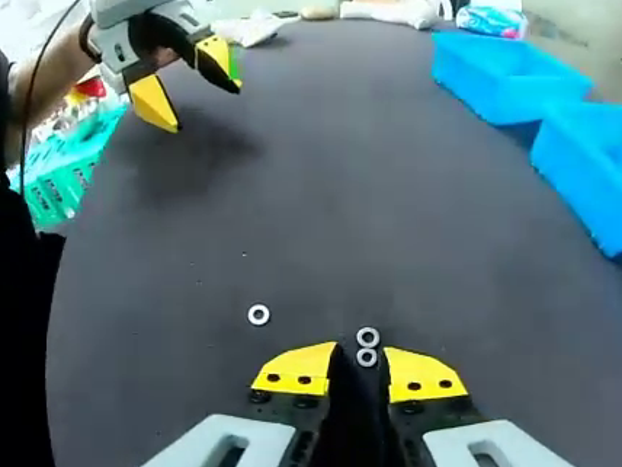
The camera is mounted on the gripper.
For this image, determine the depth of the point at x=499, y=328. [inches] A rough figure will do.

5 inches

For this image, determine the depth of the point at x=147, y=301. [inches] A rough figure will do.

6 inches

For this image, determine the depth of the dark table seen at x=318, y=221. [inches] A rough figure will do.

7 inches

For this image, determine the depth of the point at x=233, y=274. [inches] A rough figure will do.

6 inches

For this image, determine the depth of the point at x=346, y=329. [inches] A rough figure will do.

5 inches

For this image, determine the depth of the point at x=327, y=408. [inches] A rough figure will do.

3 inches

